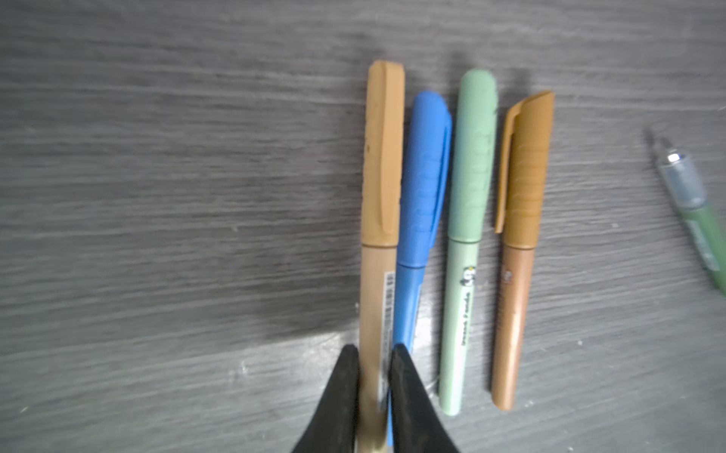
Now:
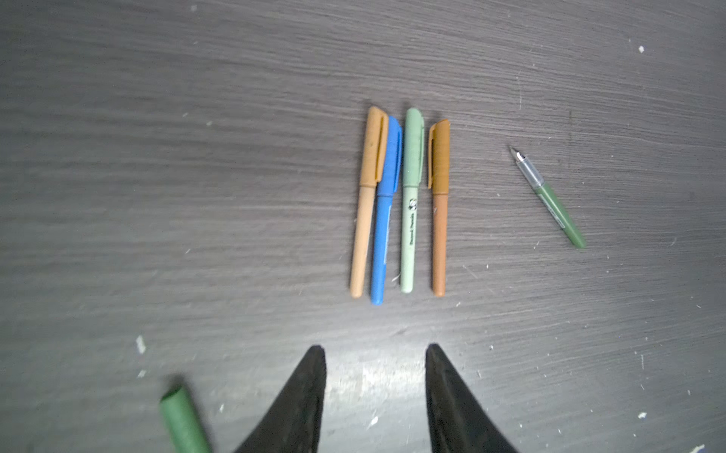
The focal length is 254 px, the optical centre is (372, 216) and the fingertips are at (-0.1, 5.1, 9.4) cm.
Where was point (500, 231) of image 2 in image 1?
[609, 286]
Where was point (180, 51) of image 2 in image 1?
out of view
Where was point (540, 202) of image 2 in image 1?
[681, 229]
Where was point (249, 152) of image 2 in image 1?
[114, 201]
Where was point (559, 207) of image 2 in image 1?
[717, 236]
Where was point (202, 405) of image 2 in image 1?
out of view
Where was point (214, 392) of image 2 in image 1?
out of view
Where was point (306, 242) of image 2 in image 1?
[265, 356]
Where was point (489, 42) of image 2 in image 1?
out of view
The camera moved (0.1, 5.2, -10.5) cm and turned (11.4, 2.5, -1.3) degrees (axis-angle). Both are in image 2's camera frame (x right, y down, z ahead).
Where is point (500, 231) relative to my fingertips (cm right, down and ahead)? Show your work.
In image 1: (609, 286)
Lens distortion: small
Without the rotation = (609, 286) rotated by (-11.4, -2.5, 1.3) degrees = (604, 346)
Disparity in y = 346 - 231 = 115 px
Pixels from centre = 346 - 216 = 130 px
Depth = (focal length * move down - pixels from centre * move ahead) / disparity = (254 * 5.2 - 130 * (-10.5)) / 115 = (1320.8 - (-1365)) / 115 = 2685.8 / 115 = 23.4 cm
Right of the camera = (x - centre x) * depth / focal length = (500 - 372) * 23.4 / 254 = 11.8 cm
Down from the camera = (y - centre y) * depth / focal length = (231 - 216) * 23.4 / 254 = 1.4 cm
Offset = (right, down, depth) - fingertips = (11.8, 1.4, 23.4) - (-0.1, 5.1, 9.4) = (11.9, -3.7, 14.0) cm
Between the fingers? no
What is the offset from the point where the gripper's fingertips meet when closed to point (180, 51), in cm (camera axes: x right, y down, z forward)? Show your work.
In image 1: out of view, so can't triangulate
Depth: about 17.1 cm
Right of the camera: about -13.0 cm
Down from the camera: about -10.4 cm
Offset = (right, down, depth) - fingertips = (-13.0, -10.4, 17.1) - (-0.1, 5.1, 9.4) = (-12.9, -15.5, 7.7) cm
Between the fingers? no
